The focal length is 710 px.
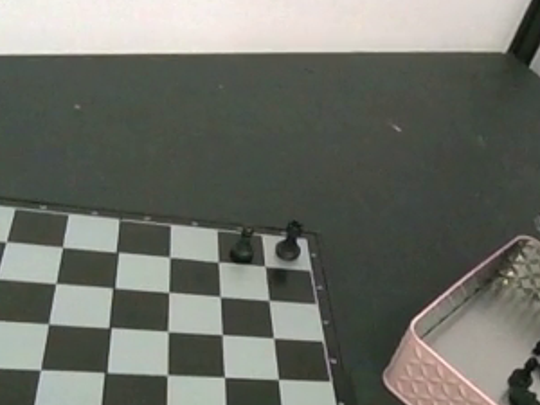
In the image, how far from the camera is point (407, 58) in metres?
0.84

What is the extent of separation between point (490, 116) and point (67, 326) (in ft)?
1.77

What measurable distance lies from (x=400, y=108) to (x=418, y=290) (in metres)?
0.27

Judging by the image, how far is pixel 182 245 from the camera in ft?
1.58

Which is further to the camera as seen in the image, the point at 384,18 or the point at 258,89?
the point at 384,18

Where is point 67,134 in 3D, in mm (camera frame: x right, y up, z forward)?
(-152, 52, 575)

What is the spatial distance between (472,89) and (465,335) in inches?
16.25

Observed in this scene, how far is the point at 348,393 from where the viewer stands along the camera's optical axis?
1.370 feet

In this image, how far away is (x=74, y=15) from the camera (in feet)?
2.22

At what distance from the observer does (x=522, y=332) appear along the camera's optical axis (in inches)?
20.02

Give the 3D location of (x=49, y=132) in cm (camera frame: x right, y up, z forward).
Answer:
(-16.5, 5.2, 57.3)

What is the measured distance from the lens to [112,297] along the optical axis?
43.6 centimetres

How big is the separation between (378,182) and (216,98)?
6.66 inches

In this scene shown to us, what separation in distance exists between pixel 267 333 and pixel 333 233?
13.9 cm

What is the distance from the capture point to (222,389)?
0.40 meters

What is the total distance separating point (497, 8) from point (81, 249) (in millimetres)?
683

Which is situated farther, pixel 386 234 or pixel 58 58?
pixel 58 58

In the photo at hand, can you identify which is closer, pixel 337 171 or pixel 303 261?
pixel 303 261

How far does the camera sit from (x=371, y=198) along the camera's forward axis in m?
0.60

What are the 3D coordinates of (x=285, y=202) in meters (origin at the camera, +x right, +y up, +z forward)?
(0.014, 0.000, 0.571)

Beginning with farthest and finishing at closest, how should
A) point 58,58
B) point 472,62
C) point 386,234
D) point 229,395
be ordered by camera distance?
point 472,62 > point 58,58 > point 386,234 > point 229,395

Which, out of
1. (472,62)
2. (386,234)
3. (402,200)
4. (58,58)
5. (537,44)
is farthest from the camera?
(537,44)

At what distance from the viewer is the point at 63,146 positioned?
563 mm
